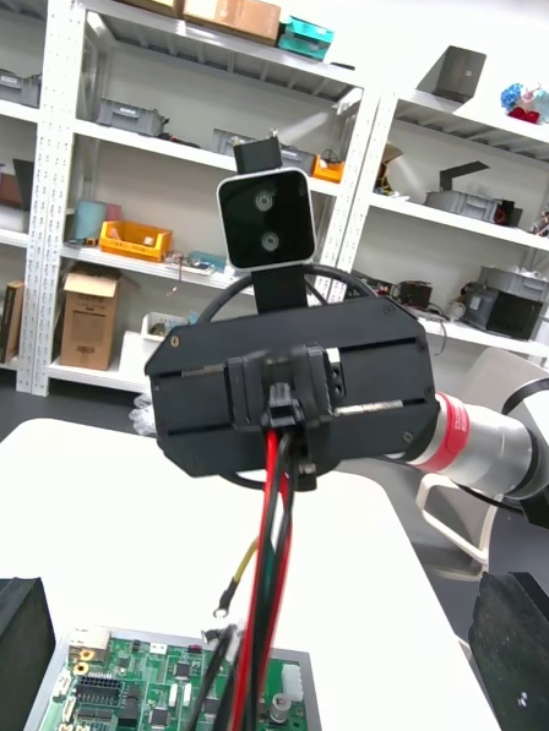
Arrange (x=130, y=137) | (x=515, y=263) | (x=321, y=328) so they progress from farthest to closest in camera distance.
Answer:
(x=515, y=263) > (x=130, y=137) > (x=321, y=328)

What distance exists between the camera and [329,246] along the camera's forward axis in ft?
7.69

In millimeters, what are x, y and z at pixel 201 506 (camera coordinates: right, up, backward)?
(-120, -232, -784)

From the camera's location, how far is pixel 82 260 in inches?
92.22

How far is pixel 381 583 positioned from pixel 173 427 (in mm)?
616

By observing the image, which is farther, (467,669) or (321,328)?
(467,669)

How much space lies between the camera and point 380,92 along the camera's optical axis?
211.9cm

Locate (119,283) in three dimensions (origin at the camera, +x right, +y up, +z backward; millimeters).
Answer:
(-776, 411, -2413)

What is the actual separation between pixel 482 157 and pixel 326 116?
884 millimetres

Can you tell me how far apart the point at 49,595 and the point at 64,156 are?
6.664 ft

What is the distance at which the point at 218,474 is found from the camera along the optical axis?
8.14 inches

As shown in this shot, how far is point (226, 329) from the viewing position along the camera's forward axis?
8.23 inches

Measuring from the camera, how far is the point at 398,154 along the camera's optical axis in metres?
2.42

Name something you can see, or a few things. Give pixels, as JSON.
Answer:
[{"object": "harness wires", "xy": [266, 535]}]

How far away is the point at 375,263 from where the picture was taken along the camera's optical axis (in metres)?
2.79

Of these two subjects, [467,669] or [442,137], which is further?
[442,137]

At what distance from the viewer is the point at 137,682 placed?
1.069ft

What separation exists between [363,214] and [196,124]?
2.986 ft
